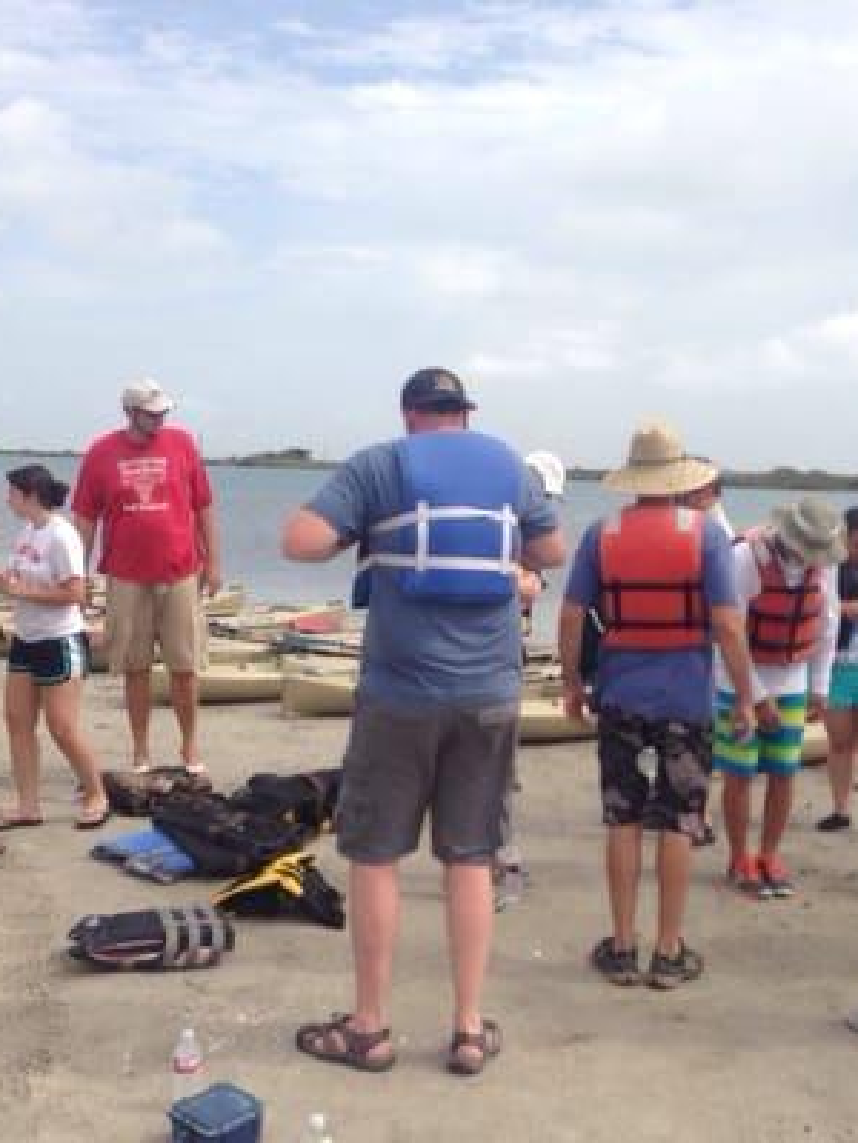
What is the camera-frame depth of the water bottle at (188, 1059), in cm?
318.0
